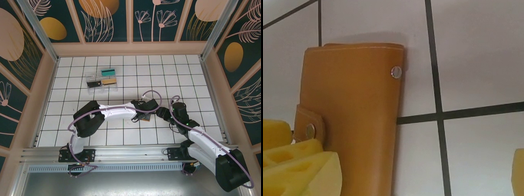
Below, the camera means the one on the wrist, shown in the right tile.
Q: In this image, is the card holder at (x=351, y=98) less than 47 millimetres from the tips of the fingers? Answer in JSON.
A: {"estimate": false}
